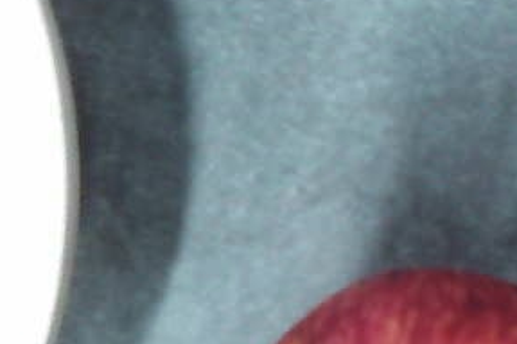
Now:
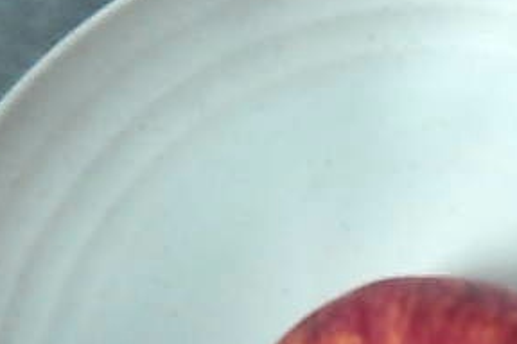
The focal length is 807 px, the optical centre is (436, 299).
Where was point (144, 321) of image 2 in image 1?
out of view
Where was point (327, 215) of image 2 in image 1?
out of view
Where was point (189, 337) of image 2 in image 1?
out of view
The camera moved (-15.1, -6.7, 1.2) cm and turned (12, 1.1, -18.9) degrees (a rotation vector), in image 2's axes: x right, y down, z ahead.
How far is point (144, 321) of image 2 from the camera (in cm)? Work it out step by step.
Same point in image 1: out of view, so can't triangulate
Depth ≈ 17.1 cm
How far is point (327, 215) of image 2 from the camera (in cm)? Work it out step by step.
Same point in image 1: out of view, so can't triangulate
Depth ≈ 17.5 cm
